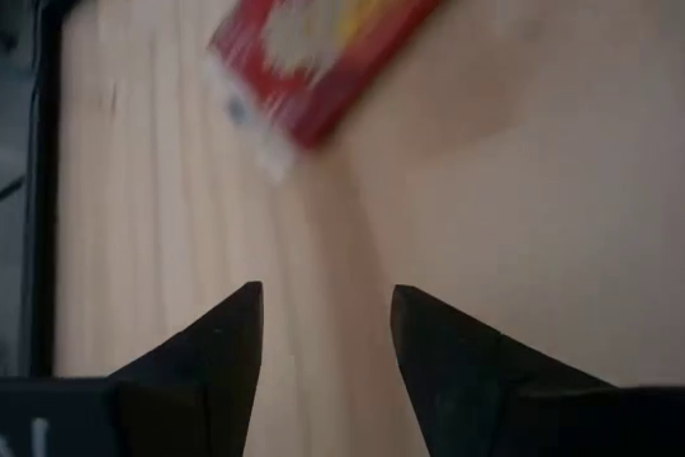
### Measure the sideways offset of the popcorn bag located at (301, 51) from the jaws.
0.9 cm left

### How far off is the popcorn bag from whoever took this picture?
19.7 cm

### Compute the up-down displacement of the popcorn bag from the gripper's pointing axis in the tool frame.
7.0 cm up

